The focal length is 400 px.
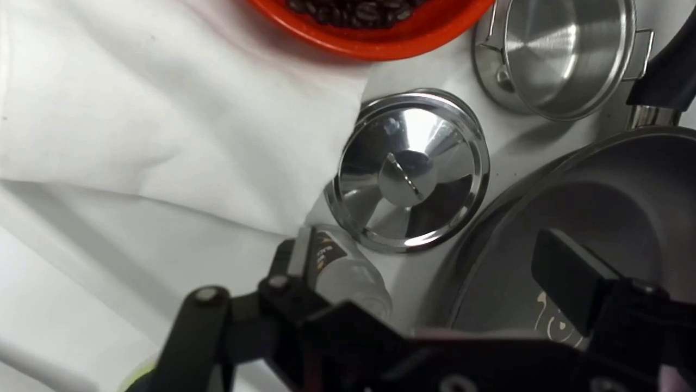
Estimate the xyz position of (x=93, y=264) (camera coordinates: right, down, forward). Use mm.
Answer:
(-125, 33, 195)

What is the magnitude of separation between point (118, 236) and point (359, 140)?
0.457ft

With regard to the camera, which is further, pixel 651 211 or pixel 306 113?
pixel 651 211

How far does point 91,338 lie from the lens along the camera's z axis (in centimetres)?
21.1

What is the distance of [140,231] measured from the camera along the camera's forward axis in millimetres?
210

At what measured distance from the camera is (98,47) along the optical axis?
15.7cm

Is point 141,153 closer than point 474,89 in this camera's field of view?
Yes

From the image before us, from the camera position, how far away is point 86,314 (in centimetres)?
20.8

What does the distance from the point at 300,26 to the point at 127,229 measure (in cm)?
13.6

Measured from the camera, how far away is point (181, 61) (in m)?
0.159

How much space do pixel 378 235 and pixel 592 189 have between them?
178mm

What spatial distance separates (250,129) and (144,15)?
58 millimetres

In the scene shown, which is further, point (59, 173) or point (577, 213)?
point (577, 213)

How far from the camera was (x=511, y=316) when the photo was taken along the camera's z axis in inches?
12.04

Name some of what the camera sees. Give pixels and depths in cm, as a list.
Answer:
- lid (429,198): 25.2 cm
- small silver pot (568,55): 27.6 cm
- grey bottle (348,271): 18.8 cm
- white cloth (163,109): 17.0 cm

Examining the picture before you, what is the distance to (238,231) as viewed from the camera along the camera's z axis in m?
0.227

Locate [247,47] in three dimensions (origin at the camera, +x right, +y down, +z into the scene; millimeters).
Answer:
(-45, -67, 178)

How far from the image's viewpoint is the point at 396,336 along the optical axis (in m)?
0.089
